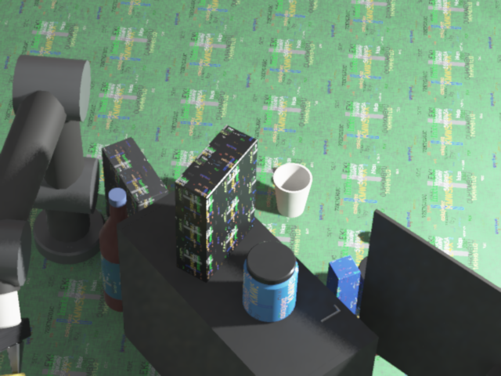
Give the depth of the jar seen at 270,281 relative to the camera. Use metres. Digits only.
2.29
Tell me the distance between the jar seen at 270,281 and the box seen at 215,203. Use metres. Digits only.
0.15
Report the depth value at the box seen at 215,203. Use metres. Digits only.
2.30
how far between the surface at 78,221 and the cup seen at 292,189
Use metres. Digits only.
0.44
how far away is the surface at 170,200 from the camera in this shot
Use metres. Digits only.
2.54
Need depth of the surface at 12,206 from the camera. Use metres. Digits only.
2.39
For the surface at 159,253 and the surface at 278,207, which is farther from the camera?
surface at 278,207
